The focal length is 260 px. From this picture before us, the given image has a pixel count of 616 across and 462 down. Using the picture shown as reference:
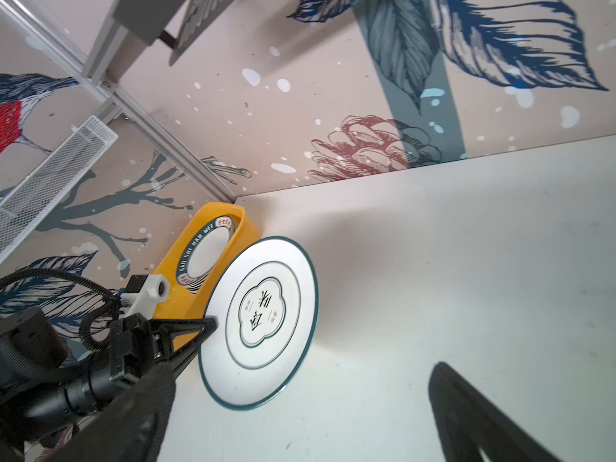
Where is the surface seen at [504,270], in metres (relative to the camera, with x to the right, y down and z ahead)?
(0.217, 0.041, 0.292)

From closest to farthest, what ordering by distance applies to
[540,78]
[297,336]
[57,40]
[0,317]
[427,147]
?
[297,336]
[540,78]
[427,147]
[0,317]
[57,40]

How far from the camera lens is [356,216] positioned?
1.518 feet

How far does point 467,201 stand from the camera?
0.36m

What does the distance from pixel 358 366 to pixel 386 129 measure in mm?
340

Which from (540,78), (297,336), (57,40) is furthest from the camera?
(57,40)

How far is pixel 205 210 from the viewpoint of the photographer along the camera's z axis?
69.0cm

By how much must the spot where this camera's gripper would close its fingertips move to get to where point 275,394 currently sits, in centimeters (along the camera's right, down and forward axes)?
(-2.6, 8.7, 13.9)

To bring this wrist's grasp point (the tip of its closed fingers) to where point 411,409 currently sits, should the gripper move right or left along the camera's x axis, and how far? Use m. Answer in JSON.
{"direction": "right", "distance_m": 0.109}

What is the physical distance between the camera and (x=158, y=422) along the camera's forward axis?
0.276 feet

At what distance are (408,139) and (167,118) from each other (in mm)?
554

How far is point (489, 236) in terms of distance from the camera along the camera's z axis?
1.050 ft

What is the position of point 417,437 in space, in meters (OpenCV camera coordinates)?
(0.107, 0.188, 0.258)

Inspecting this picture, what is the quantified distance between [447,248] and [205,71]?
49.4 cm

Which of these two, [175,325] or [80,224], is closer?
[175,325]

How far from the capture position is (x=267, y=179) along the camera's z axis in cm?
67.5

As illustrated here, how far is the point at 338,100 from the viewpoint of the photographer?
16.72 inches

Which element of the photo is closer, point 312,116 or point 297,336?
point 297,336

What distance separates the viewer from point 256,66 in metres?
0.43

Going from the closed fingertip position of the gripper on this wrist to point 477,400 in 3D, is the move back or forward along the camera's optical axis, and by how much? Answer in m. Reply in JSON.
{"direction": "back", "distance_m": 0.020}

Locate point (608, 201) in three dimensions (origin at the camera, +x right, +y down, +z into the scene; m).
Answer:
(0.310, -0.029, 0.274)

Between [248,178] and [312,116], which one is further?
[248,178]

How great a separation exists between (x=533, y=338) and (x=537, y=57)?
28.3 cm

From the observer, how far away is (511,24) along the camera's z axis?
0.28 meters

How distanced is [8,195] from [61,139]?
14.9 centimetres

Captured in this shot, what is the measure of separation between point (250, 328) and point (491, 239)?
0.30 metres

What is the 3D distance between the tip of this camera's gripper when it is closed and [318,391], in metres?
0.28
